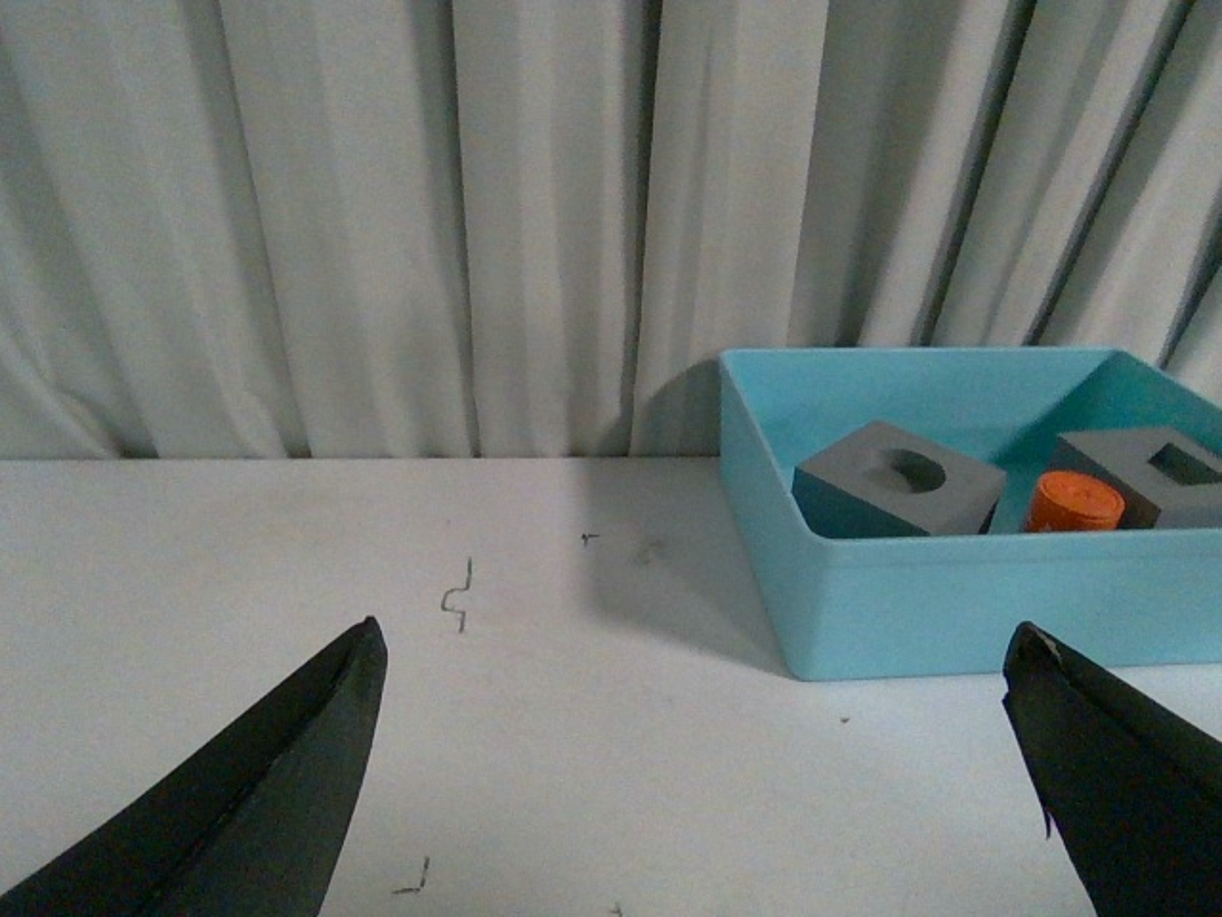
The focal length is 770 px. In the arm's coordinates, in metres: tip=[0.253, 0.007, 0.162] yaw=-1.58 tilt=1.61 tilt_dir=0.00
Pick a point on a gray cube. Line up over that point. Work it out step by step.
Gray cube: pixel (884, 482)
Spot straight below the gripper: below the picture
Gap right in the picture ≈ 0.160 m
Gap up in the picture ≈ 0.320 m
Picture right, in the arm's axes = (cos(yaw), sin(yaw)) = (cos(-1.58), sin(-1.58)) = (-0.009, -1.000)
Picture up, in the arm's axes = (-sin(yaw), cos(yaw)) = (1.000, -0.009)
Move = gap right × picture right + gap up × picture up = 0.160 × (-0.009, -1.000) + 0.320 × (1.000, -0.009) = (0.319, -0.163) m
Target = tip + move = (0.253, 0.007) + (0.319, -0.163) = (0.572, -0.156) m
Distance to move = √(0.319² + (-0.163)²) = 0.358 m
Lined up before moving (within 0.02 m)? 0.358 ≥ 0.02, so no
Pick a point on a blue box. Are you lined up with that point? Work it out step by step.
Blue box: pixel (871, 606)
Spot straight below the gripper: below the picture
Gap right in the picture ≈ 0.130 m
Gap up in the picture ≈ 0.230 m
Picture right, in the arm's axes = (cos(yaw), sin(yaw)) = (cos(-1.58), sin(-1.58)) = (-0.009, -1.000)
Picture up, in the arm's axes = (-sin(yaw), cos(yaw)) = (1.000, -0.009)
Move = gap right × picture right + gap up × picture up = 0.130 × (-0.009, -1.000) + 0.230 × (1.000, -0.009) = (0.229, -0.132) m
Target = tip + move = (0.253, 0.007) + (0.229, -0.132) = (0.482, -0.125) m
Distance to move = √(0.229² + (-0.132)²) = 0.264 m
Lined up (within 0.02 m)? 0.264 ≥ 0.02, so no
